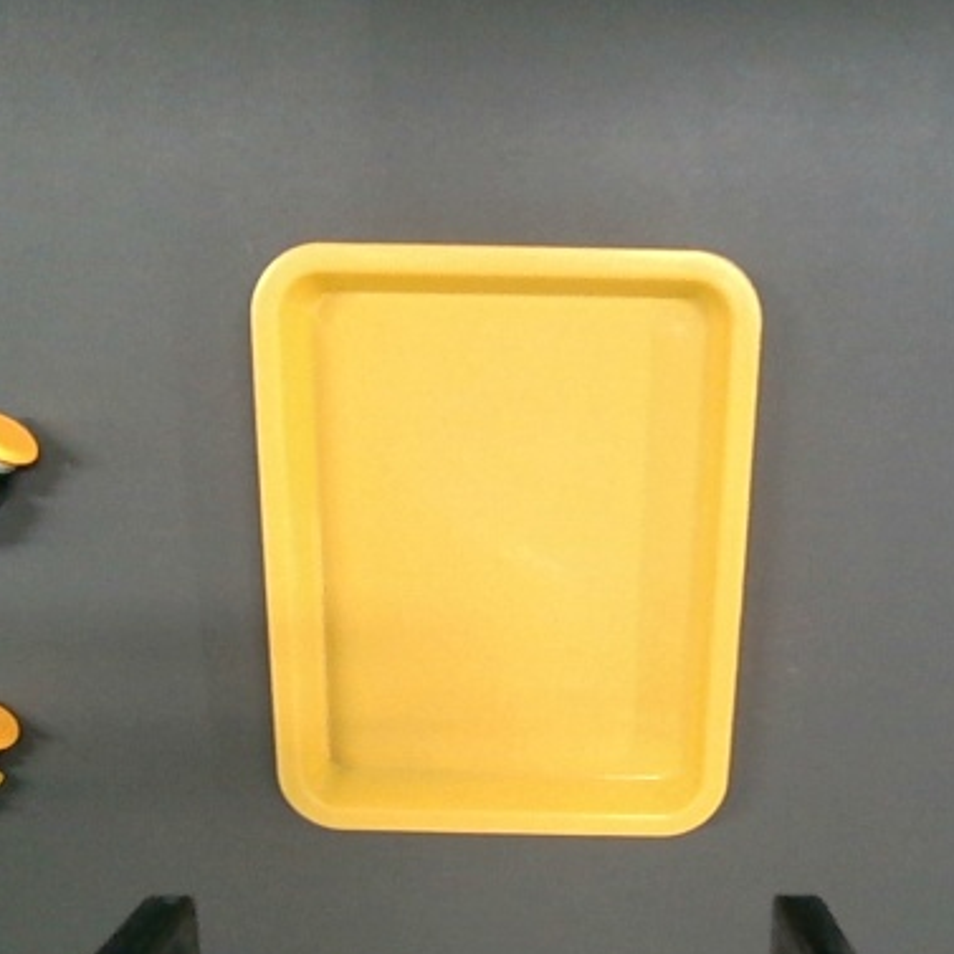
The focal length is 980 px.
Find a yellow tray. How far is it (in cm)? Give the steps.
Location: (502, 540)
Edge pixels: (496, 834), (507, 247)
Size in the image = √((507 - 496)² + (834 - 247)²) = 587 px
Physical size ≈ 33.4 cm
Depth = focal length · physical size / size in the image = 980 · 33.4 / 587 = 55.8 cm
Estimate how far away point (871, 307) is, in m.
0.530
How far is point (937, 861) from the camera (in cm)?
62.0
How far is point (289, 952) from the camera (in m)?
0.647
